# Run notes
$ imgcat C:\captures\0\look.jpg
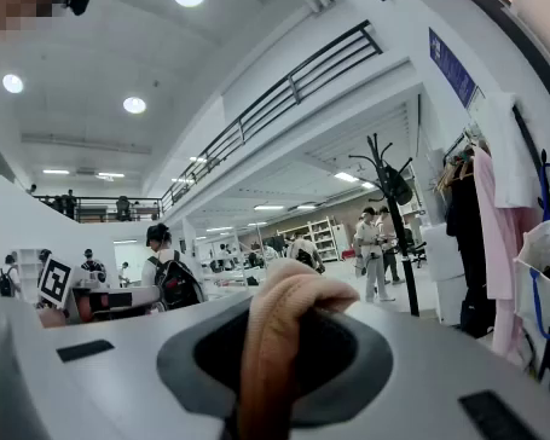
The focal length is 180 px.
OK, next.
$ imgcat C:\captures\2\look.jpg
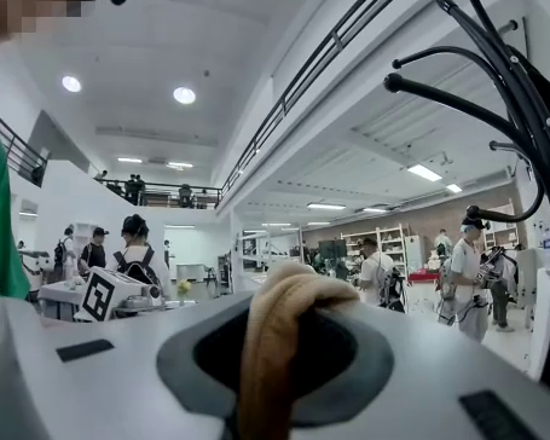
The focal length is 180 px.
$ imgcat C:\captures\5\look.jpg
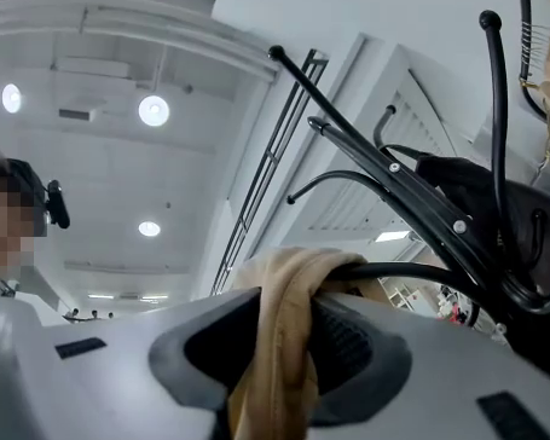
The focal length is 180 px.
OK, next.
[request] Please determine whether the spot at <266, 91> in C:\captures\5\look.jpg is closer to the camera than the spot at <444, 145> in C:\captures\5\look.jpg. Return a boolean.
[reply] false
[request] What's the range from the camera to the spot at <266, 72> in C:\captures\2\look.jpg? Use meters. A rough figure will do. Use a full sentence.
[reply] The spot at <266, 72> in C:\captures\2\look.jpg appears at a camera distance of 3.1 m.
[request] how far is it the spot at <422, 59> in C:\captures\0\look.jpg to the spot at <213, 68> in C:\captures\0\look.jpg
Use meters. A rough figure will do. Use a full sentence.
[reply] The vector from the spot at <422, 59> in C:\captures\0\look.jpg to the spot at <213, 68> in C:\captures\0\look.jpg has a length of 4.5 m.
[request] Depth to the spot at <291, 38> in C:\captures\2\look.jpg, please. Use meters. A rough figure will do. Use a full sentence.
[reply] Seen from the camera, the spot at <291, 38> in C:\captures\2\look.jpg lies at a depth of 2.3 m.
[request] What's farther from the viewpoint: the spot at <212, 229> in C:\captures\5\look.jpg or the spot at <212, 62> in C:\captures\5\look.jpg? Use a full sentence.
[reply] Between the spot at <212, 229> in C:\captures\5\look.jpg and the spot at <212, 62> in C:\captures\5\look.jpg, the more distant from the lens is the spot at <212, 229> in C:\captures\5\look.jpg.
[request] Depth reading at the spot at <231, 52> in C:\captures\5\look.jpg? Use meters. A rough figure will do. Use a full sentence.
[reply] Relative to the camera, the spot at <231, 52> in C:\captures\5\look.jpg sits at a depth of 2.1 m.
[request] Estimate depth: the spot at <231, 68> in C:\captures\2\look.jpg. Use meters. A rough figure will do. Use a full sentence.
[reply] From where the picture was taken, the spot at <231, 68> in C:\captures\2\look.jpg is about 3.7 m away.
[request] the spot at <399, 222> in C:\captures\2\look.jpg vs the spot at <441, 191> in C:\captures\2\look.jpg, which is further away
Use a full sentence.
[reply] From the camera's viewpoint, the farther of the spot at <399, 222> in C:\captures\2\look.jpg and the spot at <441, 191> in C:\captures\2\look.jpg is the spot at <399, 222> in C:\captures\2\look.jpg.
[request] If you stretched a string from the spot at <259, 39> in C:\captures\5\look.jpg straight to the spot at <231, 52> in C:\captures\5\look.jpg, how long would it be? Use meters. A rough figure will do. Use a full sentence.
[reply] Taking depth into account, the spot at <259, 39> in C:\captures\5\look.jpg and the spot at <231, 52> in C:\captures\5\look.jpg are 0.5 m apart.
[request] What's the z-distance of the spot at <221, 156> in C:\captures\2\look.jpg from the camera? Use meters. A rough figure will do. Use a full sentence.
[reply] Looking through the camera, the spot at <221, 156> in C:\captures\2\look.jpg is about 7.2 m away.
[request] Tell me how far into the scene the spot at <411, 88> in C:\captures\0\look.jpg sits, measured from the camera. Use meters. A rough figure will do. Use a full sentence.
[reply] The camera is separated from the spot at <411, 88> in C:\captures\0\look.jpg by 1.3 m.
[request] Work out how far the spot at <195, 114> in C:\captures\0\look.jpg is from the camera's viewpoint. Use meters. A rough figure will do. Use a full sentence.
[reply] The spot at <195, 114> in C:\captures\0\look.jpg appears at a camera distance of 4.1 m.
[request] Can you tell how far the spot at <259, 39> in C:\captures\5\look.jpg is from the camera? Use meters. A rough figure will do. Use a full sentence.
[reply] The distance between the lens and the spot at <259, 39> in C:\captures\5\look.jpg is 1.9 m.
